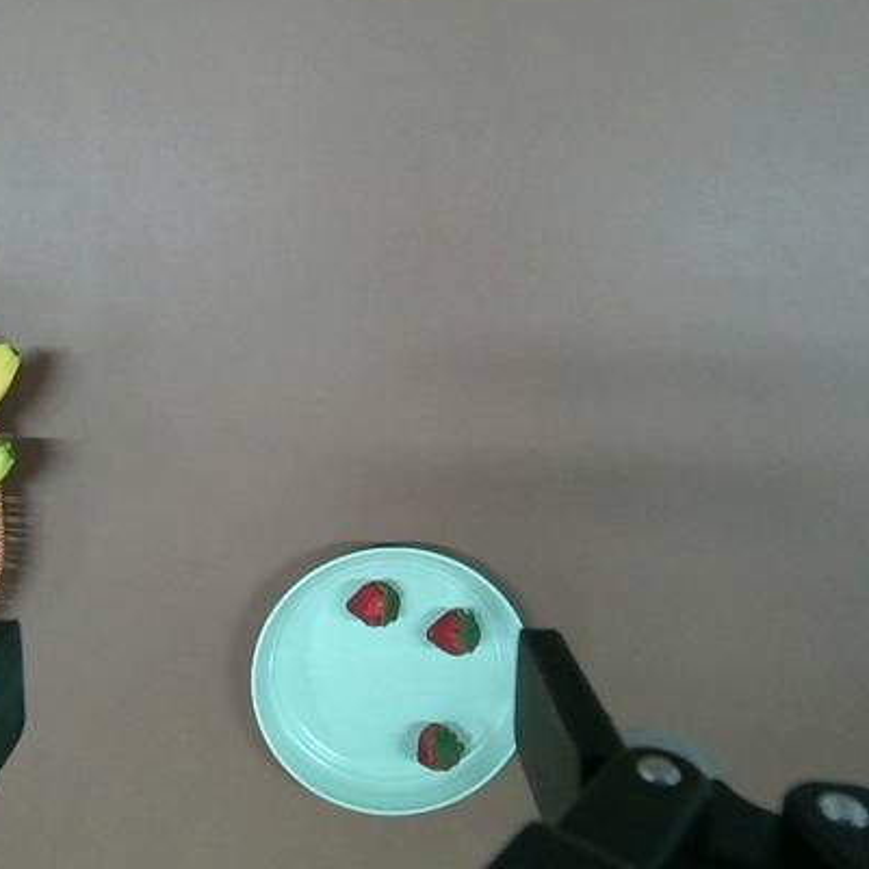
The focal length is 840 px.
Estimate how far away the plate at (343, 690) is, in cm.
62.2
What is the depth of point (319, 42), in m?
0.566
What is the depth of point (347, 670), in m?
0.608
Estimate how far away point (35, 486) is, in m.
0.602
